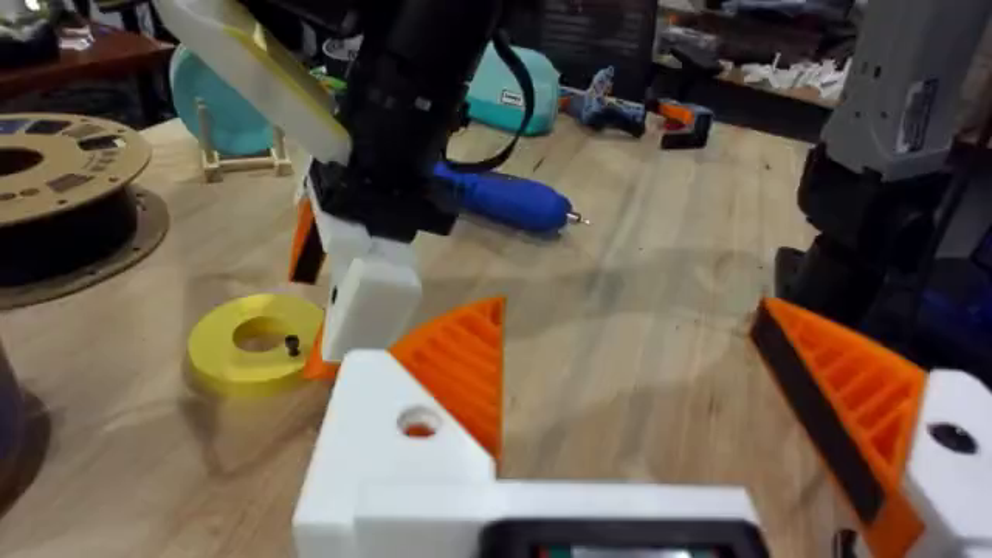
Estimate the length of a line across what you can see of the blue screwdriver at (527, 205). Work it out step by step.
Actual span ≈ 14.5 cm
Opposite edges: (455, 187), (587, 220)
Span in the image = √((587 − 455)² + (220 − 187)²) = 136 px
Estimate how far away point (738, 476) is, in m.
0.347
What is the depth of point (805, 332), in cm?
19.7
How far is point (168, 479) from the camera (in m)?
0.304
